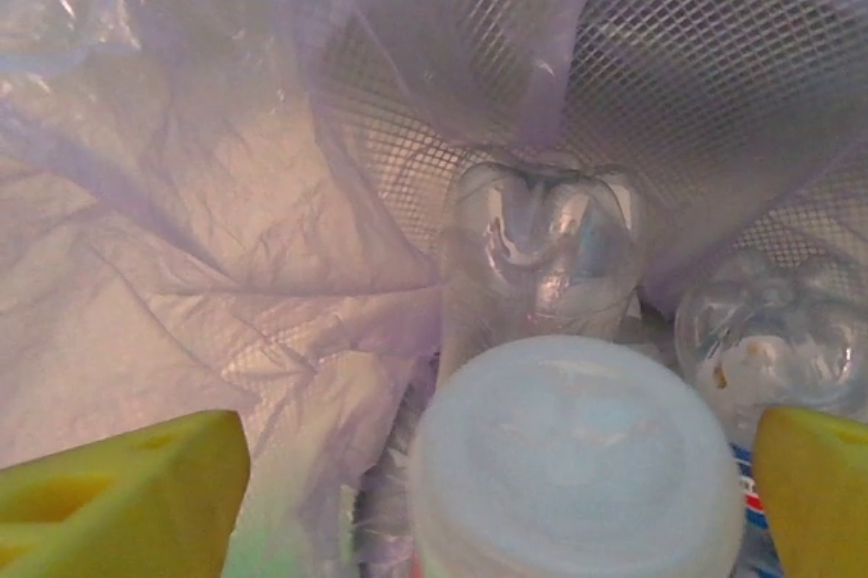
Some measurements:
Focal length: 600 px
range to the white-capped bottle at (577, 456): 3.7in
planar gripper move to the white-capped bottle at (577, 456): 0.5in to the right, 0.1in down
